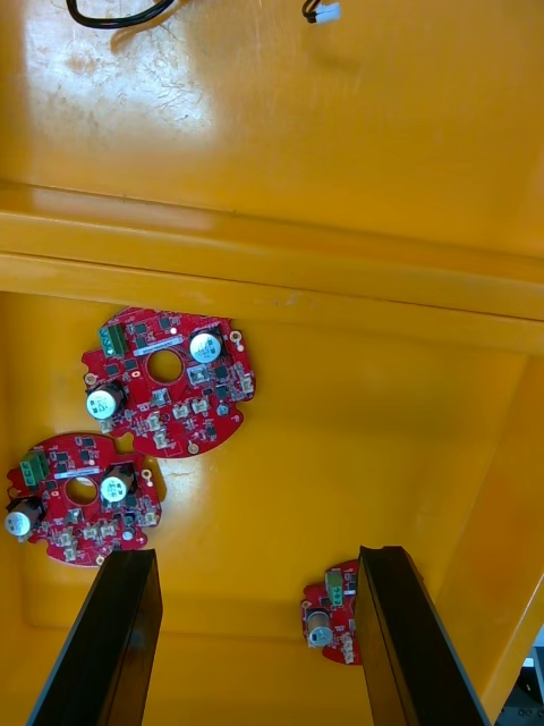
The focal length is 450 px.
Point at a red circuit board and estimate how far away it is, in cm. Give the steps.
Position in the image: (187, 414)
Endpoints: (86, 377), (253, 391)
Size in pixels = √((253 - 86)² + (391 - 377)²) = 168 px
True size ≈ 9.5 cm
Distance = focal length · true size / size in pixels = 450 · 9.5 / 168 = 25.4 cm
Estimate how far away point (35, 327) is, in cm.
24.3
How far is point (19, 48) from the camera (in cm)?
19.6
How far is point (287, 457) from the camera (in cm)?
27.7
